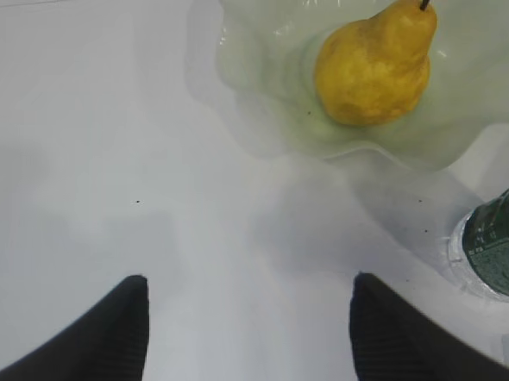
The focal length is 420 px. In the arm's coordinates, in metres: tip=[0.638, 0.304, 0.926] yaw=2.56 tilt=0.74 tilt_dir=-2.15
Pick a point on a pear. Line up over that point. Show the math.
Pear: at (375, 68)
Where the gripper would land: (245, 335)
Offset right in the image ≈ 0.078 m
Offset up in the image ≈ 0.153 m
Image right, in the arm's axes = (cos(yaw), sin(yaw)) = (cos(2.56), sin(2.56)) = (-0.836, 0.549)
Image up, in the arm's axes = (-sin(yaw), cos(yaw)) = (-0.549, -0.836)
Move = offset right × image right + offset up × image up = 0.078 × (-0.836, 0.549) + 0.153 × (-0.549, -0.836) = (-0.149, -0.085) m
New position = tip + move = (0.638, 0.304) + (-0.149, -0.085) = (0.489, 0.219) m
Distance to move = √((-0.149)² + (-0.085)²) = 0.172 m
Lined up before moving (within 0.02 m)? 0.172 ≥ 0.02, so no
